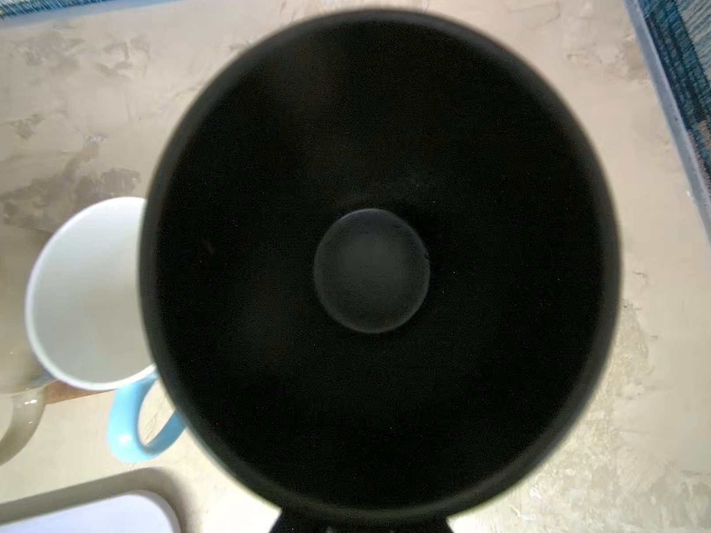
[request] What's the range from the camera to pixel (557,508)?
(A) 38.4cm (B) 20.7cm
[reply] B
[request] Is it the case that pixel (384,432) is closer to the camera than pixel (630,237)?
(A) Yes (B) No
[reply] A
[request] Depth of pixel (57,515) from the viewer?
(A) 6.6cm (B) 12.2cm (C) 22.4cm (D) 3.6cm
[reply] C
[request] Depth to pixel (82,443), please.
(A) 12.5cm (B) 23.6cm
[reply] B
